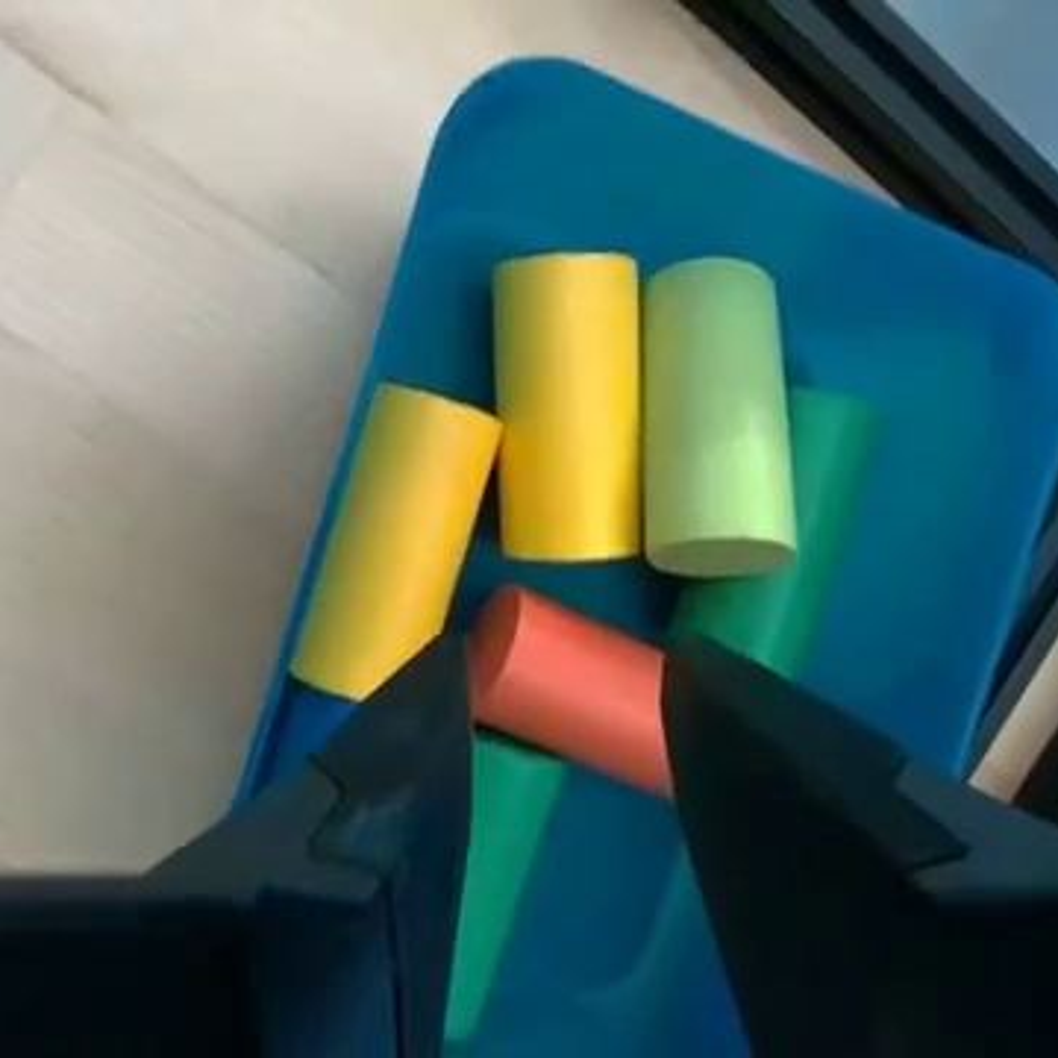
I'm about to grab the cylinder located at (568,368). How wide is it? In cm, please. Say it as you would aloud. three centimetres
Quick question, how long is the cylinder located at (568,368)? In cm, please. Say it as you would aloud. six centimetres
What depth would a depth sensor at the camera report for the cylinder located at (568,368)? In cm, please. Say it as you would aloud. nineteen centimetres
